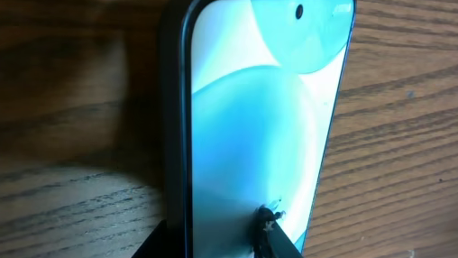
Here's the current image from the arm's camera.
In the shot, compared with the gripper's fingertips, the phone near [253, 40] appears higher.
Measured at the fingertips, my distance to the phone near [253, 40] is 0.06m.
